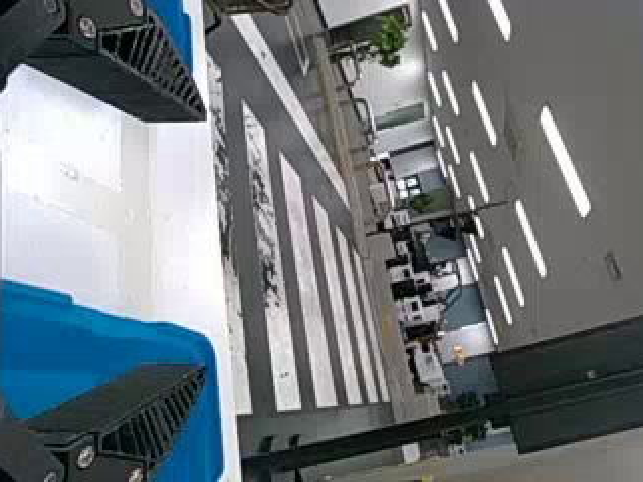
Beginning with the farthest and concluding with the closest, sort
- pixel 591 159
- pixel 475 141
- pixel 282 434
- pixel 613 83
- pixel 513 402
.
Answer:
pixel 475 141 → pixel 591 159 → pixel 613 83 → pixel 282 434 → pixel 513 402

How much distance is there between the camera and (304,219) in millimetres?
4205

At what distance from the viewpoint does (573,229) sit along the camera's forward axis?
4.66 m

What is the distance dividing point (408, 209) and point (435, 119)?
1.64m

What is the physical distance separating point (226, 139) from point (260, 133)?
30.05 inches

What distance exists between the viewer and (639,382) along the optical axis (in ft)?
4.24

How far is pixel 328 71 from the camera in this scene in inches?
290.48

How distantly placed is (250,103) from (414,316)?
5.78m

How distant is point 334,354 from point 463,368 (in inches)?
225.52

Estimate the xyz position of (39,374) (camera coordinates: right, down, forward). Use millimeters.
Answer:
(-210, 100, 347)

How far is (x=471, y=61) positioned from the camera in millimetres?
6720

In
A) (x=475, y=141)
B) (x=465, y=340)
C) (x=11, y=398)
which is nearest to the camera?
(x=11, y=398)

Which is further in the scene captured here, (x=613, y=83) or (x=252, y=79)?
(x=252, y=79)

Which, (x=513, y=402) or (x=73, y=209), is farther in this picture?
(x=513, y=402)

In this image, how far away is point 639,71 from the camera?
8.770ft

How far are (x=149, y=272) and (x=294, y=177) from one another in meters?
3.81

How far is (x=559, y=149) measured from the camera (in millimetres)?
4327

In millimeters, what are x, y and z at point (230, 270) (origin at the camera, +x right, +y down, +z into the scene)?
(-489, 159, 2436)

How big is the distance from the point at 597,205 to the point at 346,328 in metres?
2.78

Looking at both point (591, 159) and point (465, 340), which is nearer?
point (591, 159)

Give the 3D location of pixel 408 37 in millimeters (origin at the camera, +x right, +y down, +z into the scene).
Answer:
(1462, -3401, 7118)

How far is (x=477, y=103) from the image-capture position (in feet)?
22.55

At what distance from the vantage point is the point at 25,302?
0.26m
